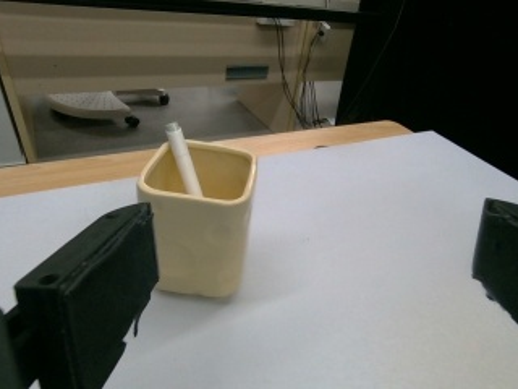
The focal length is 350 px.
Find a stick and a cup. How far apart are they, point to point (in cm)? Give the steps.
Stick: pixel (182, 159), depth ≈ 27.9 cm
Cup: pixel (199, 218), depth ≈ 24.6 cm
Offset in the image plane ≈ 4.9 cm
Depth offset = 27.9 - 24.6 = 3.3 cm
Total distance = √(offset in the image plane² + depth offset²) = √(4.9² + 3.3²) = 5.9 cm
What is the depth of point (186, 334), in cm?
27.9
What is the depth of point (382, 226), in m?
0.433
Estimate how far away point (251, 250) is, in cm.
36.4
